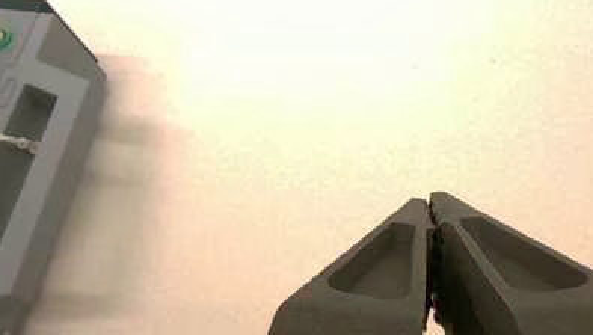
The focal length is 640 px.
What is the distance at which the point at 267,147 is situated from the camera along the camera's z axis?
0.436 meters

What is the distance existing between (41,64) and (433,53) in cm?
24.6

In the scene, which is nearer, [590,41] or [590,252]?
[590,252]

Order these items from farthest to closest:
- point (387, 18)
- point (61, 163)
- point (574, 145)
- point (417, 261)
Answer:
point (387, 18) > point (574, 145) > point (61, 163) > point (417, 261)

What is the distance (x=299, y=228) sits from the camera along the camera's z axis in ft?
1.354

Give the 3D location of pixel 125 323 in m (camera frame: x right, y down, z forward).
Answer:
(-0.099, 0.091, 0.412)

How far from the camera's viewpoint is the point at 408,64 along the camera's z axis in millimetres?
440

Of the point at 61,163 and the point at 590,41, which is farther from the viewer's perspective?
the point at 590,41

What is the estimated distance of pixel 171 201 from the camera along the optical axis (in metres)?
0.435

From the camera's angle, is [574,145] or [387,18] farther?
[387,18]

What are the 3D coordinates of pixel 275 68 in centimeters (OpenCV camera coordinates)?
(-1.4, -7.1, 45.7)

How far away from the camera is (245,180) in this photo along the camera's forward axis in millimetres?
431

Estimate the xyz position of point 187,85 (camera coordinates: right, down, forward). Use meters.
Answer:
(-0.074, -0.059, 0.464)

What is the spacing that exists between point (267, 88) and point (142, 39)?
10.5 centimetres

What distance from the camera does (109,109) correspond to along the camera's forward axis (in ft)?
1.533

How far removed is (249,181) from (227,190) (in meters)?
0.015

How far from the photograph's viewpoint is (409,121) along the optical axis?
0.425m

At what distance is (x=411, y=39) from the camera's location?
0.446 meters

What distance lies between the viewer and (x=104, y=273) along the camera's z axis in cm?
42.6

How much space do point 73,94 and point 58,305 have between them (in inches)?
5.34

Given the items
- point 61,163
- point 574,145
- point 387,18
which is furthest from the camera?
point 387,18

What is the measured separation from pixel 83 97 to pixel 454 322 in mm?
298
